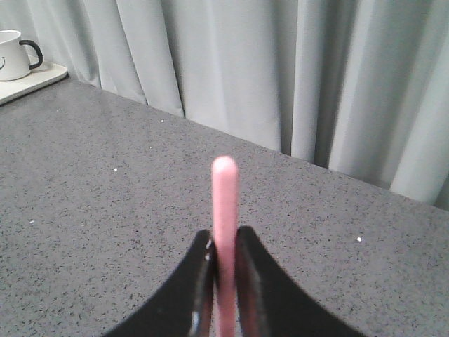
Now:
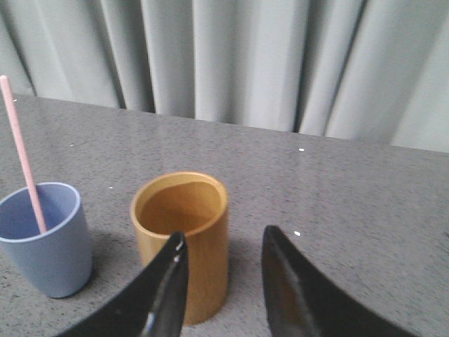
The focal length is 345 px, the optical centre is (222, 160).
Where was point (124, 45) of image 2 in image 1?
[315, 79]
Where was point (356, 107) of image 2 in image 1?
out of view
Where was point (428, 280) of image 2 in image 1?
out of view
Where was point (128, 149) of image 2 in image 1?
[301, 230]
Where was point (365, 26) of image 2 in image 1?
out of view
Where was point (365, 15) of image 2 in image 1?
out of view
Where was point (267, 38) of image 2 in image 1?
out of view
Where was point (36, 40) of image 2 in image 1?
[200, 57]
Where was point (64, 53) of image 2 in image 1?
[233, 78]
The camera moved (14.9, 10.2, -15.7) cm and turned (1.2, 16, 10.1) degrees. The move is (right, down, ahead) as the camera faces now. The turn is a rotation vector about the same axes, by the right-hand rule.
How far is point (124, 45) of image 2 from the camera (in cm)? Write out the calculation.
In image 1: (315, 79)
Lens distortion: small
Without the rotation = (315, 79) rotated by (-1.2, -16, -10.1) degrees = (202, 83)
Parallax in x = 202 - 124 = 78 px
Pixels from centre = 202 - 222 = -20 px
Depth = (focal length * move right - pixels from centre * move ahead) / parallax = (345 * 14.9 - (-20) * (-15.7)) / 78 = (5140.5 - 314) / 78 = 4826.5 / 78 = 61.9 cm
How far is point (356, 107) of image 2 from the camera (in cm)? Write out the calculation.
In image 1: out of view, so can't triangulate
Depth: about 55.5 cm
